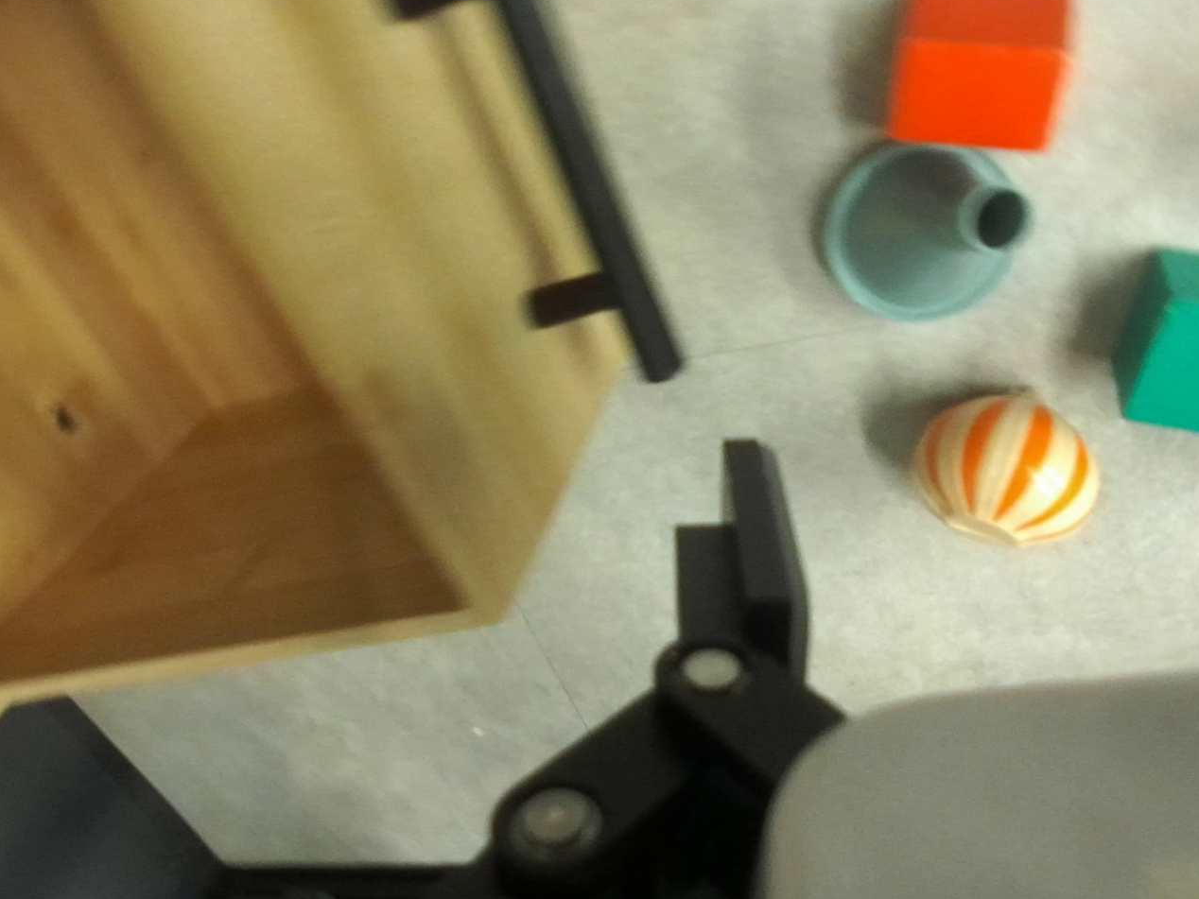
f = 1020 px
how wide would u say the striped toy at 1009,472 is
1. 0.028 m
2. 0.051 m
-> 2
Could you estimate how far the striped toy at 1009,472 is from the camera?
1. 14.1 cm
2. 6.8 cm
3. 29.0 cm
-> 3
